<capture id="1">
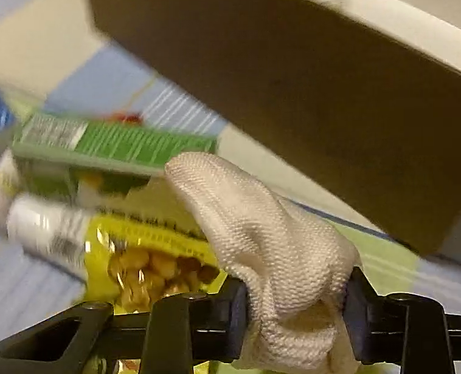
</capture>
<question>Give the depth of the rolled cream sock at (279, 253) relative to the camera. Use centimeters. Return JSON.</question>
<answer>{"value_cm": 12.1}</answer>
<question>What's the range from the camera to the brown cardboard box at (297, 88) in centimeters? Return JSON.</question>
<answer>{"value_cm": 22.7}</answer>
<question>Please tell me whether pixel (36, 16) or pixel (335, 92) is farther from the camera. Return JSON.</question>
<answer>{"value": "pixel (36, 16)"}</answer>
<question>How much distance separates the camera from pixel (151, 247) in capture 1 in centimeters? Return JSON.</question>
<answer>{"value_cm": 22.6}</answer>
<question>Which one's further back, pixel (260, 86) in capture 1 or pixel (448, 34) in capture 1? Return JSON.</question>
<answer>{"value": "pixel (448, 34) in capture 1"}</answer>
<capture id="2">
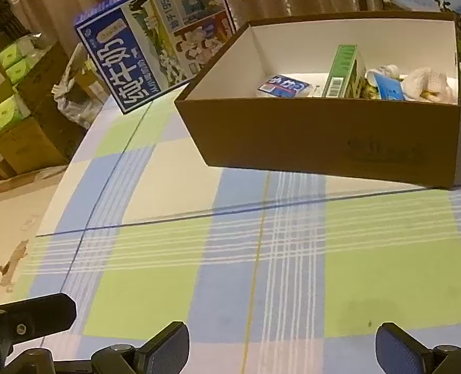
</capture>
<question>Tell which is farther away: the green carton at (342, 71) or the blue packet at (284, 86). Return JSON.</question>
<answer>{"value": "blue packet"}</answer>
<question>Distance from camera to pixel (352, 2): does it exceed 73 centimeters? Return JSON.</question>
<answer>{"value": true}</answer>
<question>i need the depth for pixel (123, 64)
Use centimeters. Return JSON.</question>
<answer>{"value_cm": 70.3}</answer>
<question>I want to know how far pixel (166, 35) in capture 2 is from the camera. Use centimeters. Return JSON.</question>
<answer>{"value_cm": 69.4}</answer>
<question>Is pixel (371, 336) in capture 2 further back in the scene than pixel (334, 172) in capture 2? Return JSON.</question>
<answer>{"value": false}</answer>
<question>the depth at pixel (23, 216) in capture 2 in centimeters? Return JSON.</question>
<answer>{"value_cm": 120.9}</answer>
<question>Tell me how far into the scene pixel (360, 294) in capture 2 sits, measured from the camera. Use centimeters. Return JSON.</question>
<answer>{"value_cm": 34.3}</answer>
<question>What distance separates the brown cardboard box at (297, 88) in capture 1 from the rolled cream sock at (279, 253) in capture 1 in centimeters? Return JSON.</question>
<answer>{"value_cm": 12.8}</answer>
